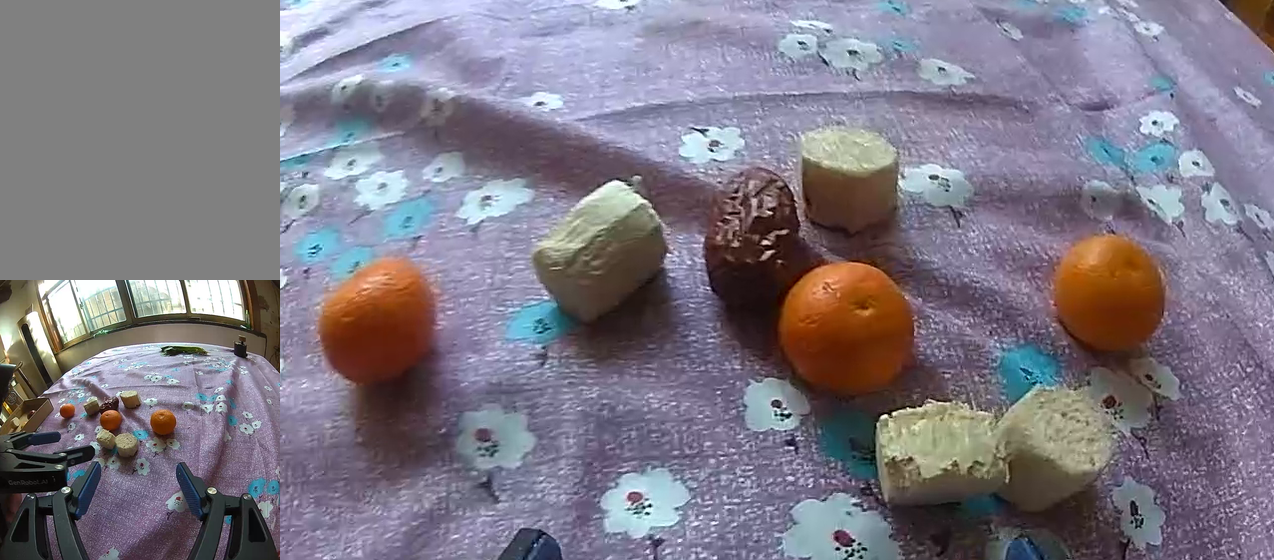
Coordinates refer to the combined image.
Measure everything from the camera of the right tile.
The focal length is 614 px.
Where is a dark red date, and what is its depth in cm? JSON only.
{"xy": [753, 233], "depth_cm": 15.7}
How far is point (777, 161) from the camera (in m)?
0.21
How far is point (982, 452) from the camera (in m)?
0.13
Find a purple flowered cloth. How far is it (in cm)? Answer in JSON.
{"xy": [688, 53], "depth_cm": 24.9}
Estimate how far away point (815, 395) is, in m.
0.16
